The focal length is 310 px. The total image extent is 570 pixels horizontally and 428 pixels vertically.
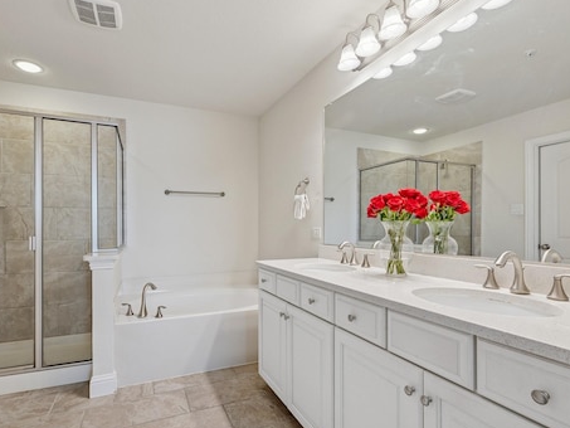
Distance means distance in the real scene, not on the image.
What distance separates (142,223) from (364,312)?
2600mm

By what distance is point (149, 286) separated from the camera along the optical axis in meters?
2.68

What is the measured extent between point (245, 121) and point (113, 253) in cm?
205

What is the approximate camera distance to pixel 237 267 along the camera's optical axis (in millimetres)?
3475

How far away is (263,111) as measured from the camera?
3.46 m

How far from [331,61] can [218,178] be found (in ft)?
5.57

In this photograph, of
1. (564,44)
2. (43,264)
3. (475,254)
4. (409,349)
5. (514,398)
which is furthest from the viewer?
(43,264)

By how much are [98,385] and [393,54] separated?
2.74 meters

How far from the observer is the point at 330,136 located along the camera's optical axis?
2340 millimetres

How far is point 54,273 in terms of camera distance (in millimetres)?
2418

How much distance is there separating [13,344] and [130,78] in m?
2.41

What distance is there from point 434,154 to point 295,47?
1.30 metres

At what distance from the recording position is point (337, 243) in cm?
223

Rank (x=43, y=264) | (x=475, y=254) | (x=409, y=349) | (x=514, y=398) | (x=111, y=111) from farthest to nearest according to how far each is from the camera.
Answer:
(x=111, y=111), (x=43, y=264), (x=475, y=254), (x=409, y=349), (x=514, y=398)

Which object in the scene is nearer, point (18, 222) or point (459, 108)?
point (459, 108)

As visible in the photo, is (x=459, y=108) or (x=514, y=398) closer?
(x=514, y=398)

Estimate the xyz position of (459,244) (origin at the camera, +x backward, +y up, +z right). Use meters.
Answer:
(-1.47, -0.15, 0.80)

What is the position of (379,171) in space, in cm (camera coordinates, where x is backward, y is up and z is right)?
(-193, 25, 56)

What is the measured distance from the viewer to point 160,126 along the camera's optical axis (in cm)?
317

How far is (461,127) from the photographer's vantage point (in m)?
1.49

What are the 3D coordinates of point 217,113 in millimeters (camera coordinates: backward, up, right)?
(-3446, 1106, -777)

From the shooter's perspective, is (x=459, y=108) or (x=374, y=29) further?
(x=374, y=29)

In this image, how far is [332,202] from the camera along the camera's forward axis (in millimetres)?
2303
